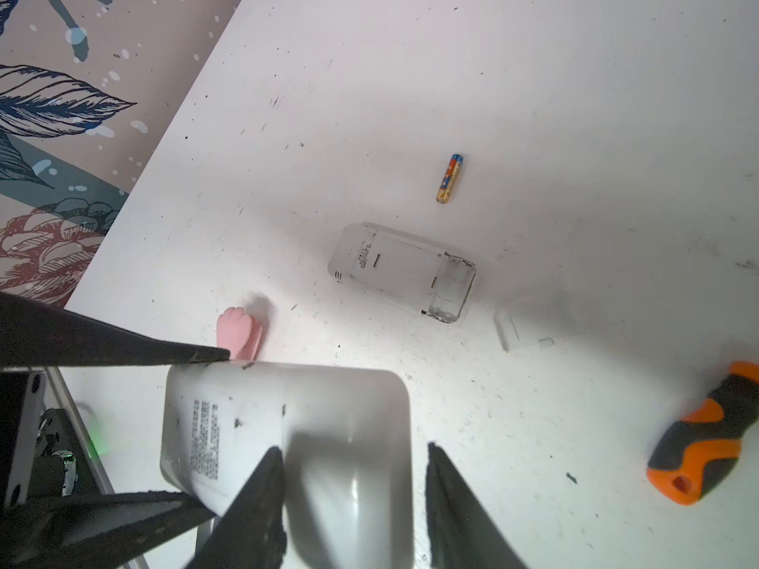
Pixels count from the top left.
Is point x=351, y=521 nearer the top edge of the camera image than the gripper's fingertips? No.
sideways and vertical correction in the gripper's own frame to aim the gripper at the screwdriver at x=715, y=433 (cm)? The in-plane displacement from the gripper axis to the screwdriver at x=715, y=433 amounts to 18.5 cm right and 5.1 cm down.
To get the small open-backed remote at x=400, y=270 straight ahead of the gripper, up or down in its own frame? To aim directly at the small open-backed remote at x=400, y=270, the end effector must shift, in its own frame, down.
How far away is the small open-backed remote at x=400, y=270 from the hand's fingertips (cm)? Roughly 18.9 cm.
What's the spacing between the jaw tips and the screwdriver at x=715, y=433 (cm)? The fingertips are 19.8 cm from the screwdriver at x=715, y=433.
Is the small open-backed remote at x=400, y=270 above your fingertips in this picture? Yes.
